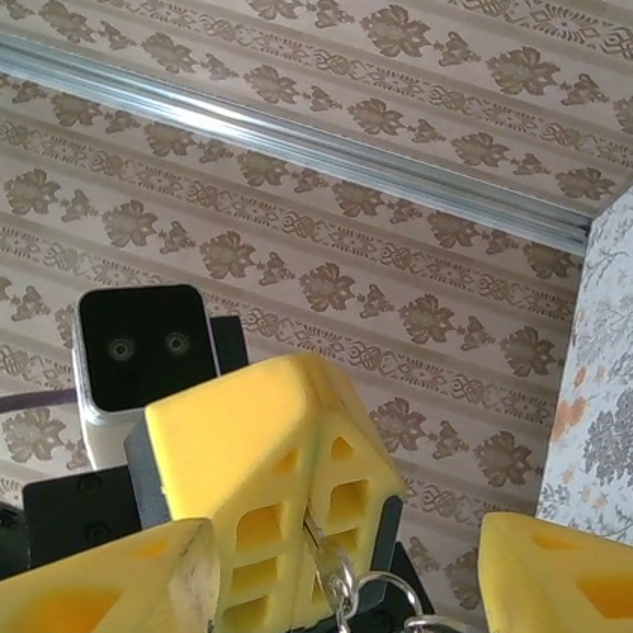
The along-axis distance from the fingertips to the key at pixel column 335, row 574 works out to 0.020 m.
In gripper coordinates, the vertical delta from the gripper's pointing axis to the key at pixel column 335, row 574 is 0.030 m down.
